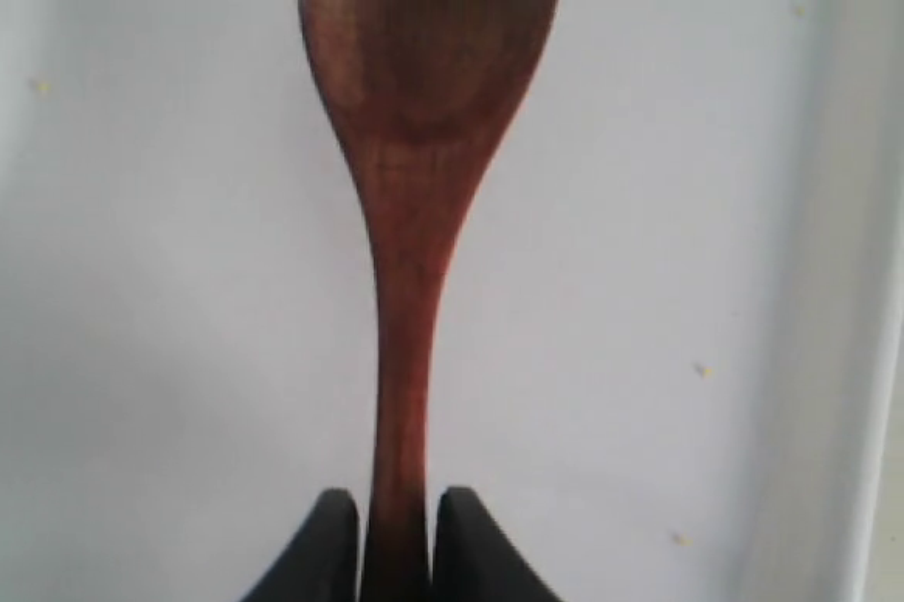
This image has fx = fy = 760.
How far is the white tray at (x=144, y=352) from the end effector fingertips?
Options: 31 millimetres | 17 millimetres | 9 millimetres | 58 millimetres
58 millimetres
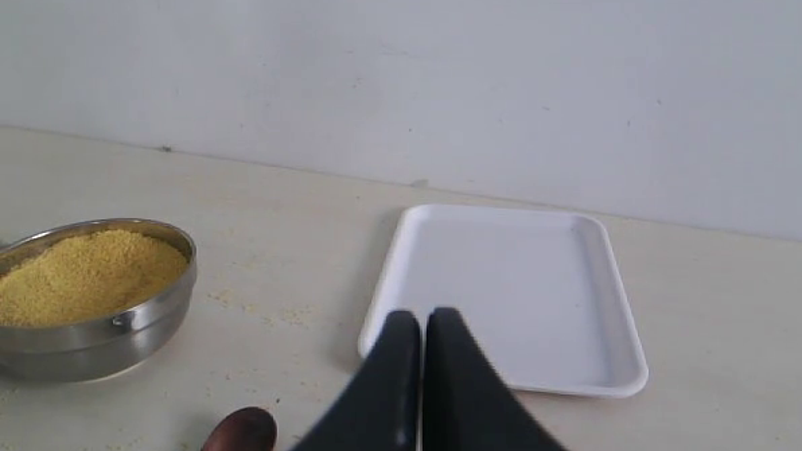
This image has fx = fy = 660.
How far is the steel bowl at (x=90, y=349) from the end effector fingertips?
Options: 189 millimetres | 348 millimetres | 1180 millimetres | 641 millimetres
348 millimetres
